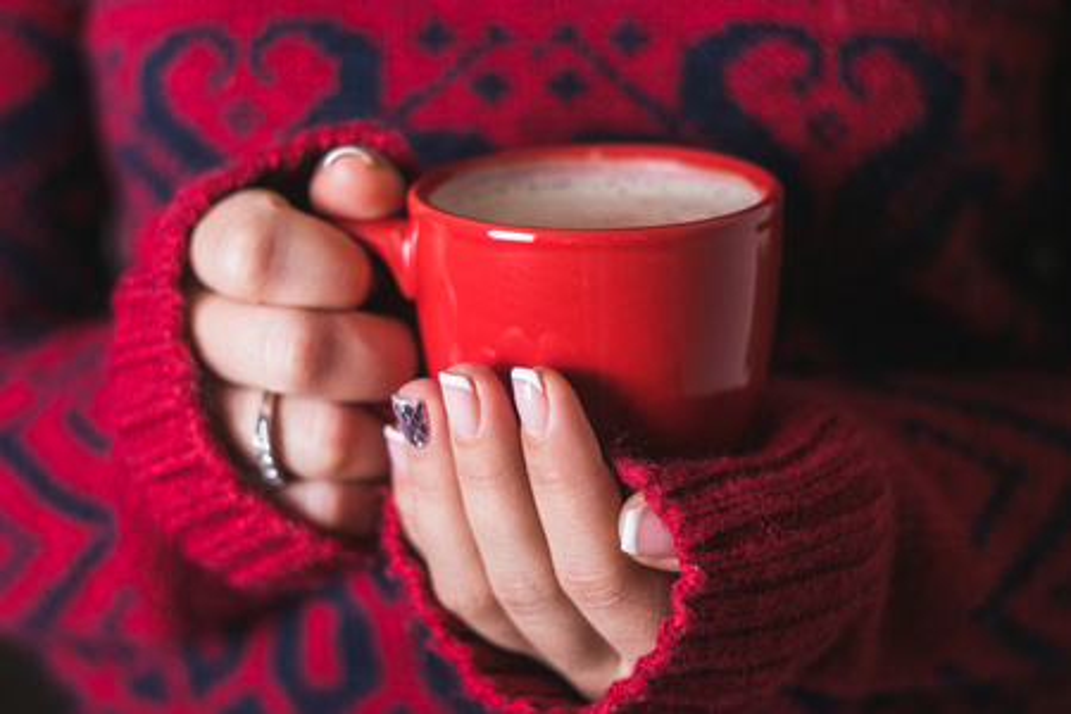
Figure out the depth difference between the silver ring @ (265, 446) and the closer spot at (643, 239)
About 5.0 cm.
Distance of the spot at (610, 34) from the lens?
That's 40.1 cm.
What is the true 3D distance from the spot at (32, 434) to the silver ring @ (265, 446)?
Around 10.7 cm, point to point.
